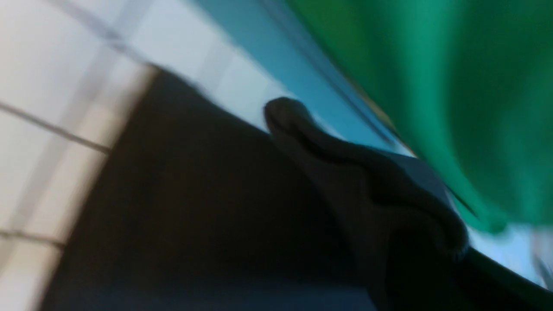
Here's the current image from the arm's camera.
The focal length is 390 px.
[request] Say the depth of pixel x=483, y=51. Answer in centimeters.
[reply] 23.6 cm
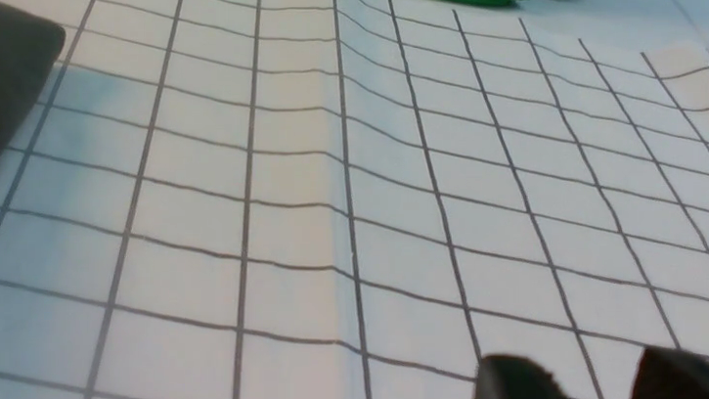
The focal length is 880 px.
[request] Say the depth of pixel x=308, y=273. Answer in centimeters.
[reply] 36.1 cm
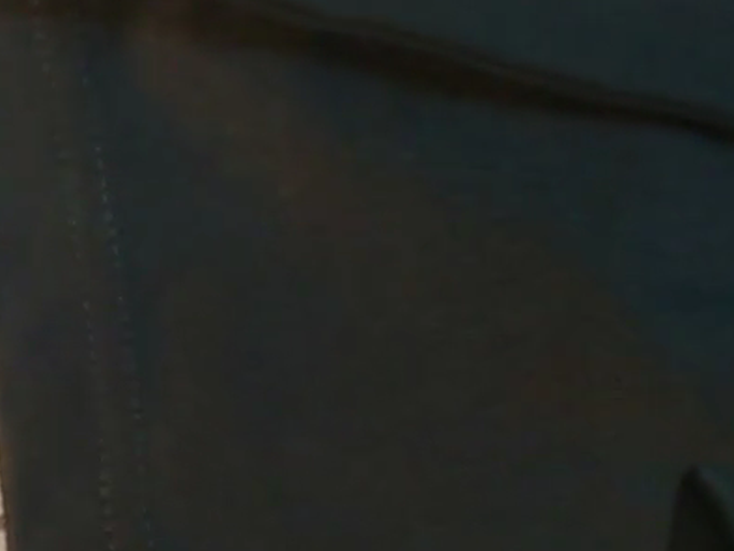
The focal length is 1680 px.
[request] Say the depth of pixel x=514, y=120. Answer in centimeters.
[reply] 28.4 cm
